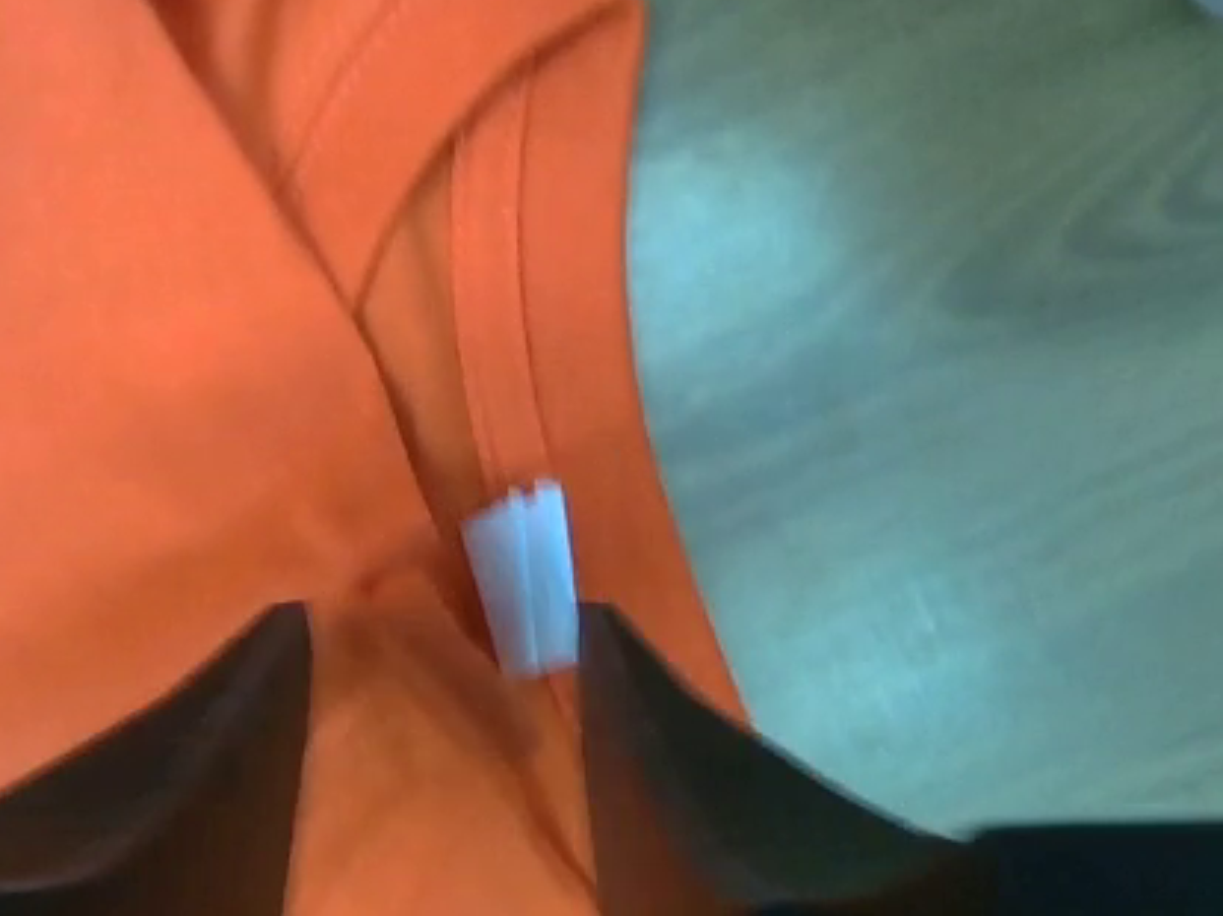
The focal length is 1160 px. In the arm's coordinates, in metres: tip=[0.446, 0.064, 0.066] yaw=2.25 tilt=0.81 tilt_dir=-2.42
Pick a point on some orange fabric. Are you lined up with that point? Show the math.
Orange fabric: pixel (96, 237)
Going straight down, the gripper lands at: (459, 583)
Error right in the picture: about -0.060 m
Error up in the picture: about 0.058 m
Picture right, in the arm's axes = (cos(yaw), sin(yaw)) = (cos(2.25), sin(2.25)) = (-0.628, 0.778)
Picture up, in the arm's axes = (-sin(yaw), cos(yaw)) = (-0.778, -0.628)
Move = error right * picture right + error up * picture up = -0.060 * (-0.628, 0.778) + 0.058 * (-0.778, -0.628) = (-0.007, -0.083) m
Goal = tip + move = (0.446, 0.064) + (-0.007, -0.083) = (0.439, -0.019) m
Distance to move = sqrt((-0.007)^2 + (-0.083)^2) = 0.083 m
Lined up (within 0.02 m)? 0.083 >= 0.02, so no
